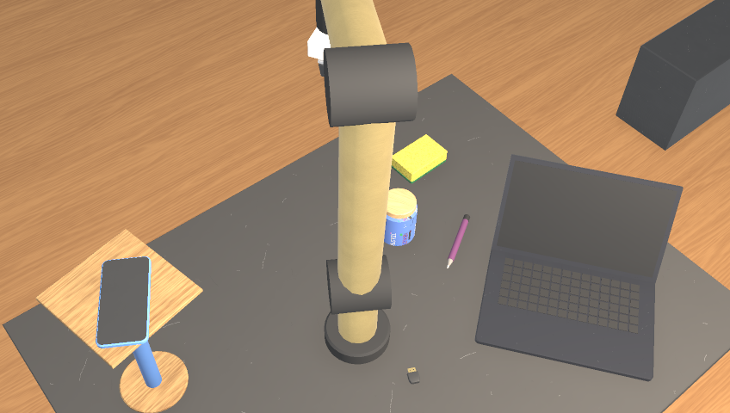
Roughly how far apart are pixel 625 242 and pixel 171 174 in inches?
68.19

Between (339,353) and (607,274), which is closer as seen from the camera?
(339,353)

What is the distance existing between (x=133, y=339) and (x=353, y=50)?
1.757ft

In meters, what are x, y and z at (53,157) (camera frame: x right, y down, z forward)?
(-1.103, -0.172, 2.854)

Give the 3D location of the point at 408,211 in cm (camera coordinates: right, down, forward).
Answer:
(8.4, 0.9, 156.2)

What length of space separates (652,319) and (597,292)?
4.34 inches

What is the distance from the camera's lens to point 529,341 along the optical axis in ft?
4.888

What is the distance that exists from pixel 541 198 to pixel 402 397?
47.4 cm

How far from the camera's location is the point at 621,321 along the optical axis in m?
1.520

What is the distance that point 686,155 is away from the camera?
9.598 ft

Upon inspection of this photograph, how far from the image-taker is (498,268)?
1592 mm

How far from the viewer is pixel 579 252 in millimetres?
1588

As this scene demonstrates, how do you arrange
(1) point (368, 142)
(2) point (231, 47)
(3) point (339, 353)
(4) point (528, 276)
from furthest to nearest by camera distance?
(2) point (231, 47), (4) point (528, 276), (3) point (339, 353), (1) point (368, 142)

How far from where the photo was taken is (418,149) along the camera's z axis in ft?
5.782

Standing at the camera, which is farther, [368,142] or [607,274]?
[607,274]

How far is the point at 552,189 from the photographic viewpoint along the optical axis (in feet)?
5.120

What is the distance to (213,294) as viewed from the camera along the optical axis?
1554 mm
